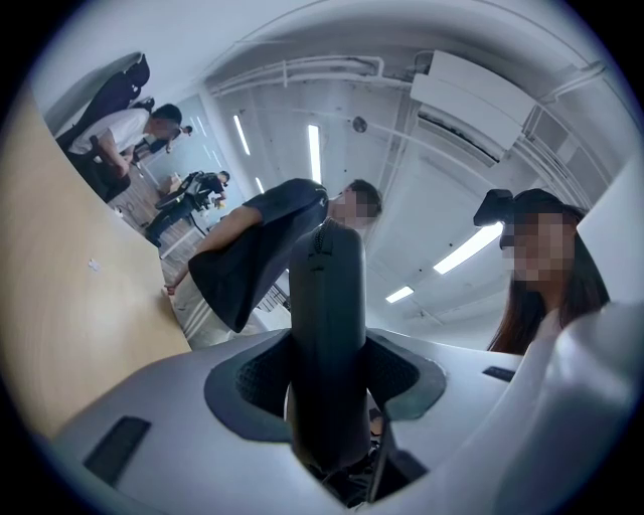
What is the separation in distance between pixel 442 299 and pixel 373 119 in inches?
140.95

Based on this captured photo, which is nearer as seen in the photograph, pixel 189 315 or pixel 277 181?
pixel 189 315

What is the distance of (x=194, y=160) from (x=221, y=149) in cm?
87.9

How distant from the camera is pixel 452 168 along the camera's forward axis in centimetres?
149.4

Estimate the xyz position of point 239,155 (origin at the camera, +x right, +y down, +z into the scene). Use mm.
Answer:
(-2765, -3244, 4086)

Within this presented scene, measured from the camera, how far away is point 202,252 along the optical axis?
1.356 feet

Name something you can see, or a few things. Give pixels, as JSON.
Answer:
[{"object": "case", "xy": [327, 323]}]

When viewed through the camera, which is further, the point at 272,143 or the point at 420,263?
the point at 272,143

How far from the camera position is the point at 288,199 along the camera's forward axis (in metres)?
0.489

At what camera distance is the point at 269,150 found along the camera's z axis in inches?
149.92

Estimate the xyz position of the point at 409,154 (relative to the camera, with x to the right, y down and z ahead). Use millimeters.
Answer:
(1217, -1436, 1785)

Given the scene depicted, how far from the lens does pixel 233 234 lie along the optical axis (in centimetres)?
45.5

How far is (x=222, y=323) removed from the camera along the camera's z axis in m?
0.449

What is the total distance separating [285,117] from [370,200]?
12.132ft

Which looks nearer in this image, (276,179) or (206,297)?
(206,297)

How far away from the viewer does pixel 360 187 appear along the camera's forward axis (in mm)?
681

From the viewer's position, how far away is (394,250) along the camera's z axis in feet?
9.848

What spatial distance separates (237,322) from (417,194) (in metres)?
2.654
